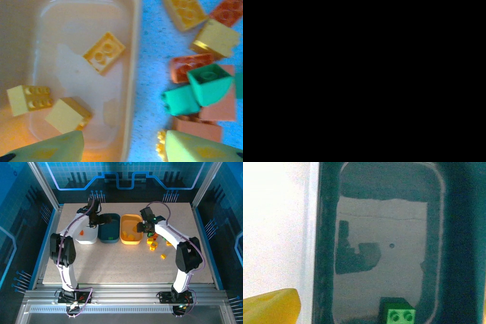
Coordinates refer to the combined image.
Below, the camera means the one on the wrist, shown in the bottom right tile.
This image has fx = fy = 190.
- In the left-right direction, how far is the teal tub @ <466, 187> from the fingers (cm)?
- Right by 8 cm.
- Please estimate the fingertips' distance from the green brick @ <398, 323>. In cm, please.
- 13 cm.
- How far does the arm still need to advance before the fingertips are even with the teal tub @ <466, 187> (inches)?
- 6 in.
